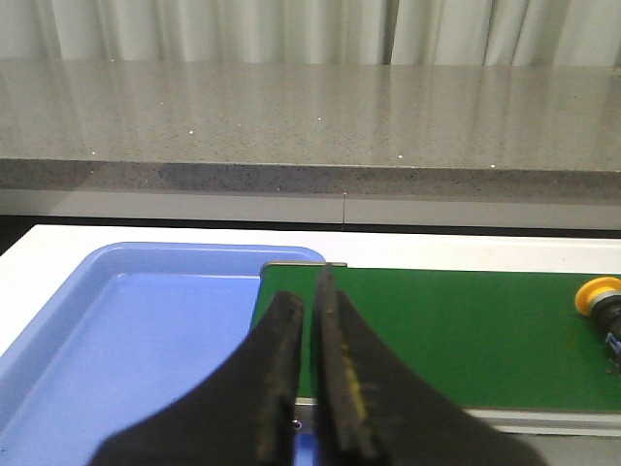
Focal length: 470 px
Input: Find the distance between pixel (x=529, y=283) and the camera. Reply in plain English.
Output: The z-distance from the camera to pixel (x=529, y=283) is 16.2 inches.
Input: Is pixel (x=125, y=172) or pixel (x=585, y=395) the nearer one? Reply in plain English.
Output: Between pixel (x=125, y=172) and pixel (x=585, y=395), the lens is nearest to pixel (x=585, y=395).
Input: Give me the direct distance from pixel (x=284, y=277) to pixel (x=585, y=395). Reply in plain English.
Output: A string stretched from pixel (x=284, y=277) to pixel (x=585, y=395) would measure 9.3 inches.
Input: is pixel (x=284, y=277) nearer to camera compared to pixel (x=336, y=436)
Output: no
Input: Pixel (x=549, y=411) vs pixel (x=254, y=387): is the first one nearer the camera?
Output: no
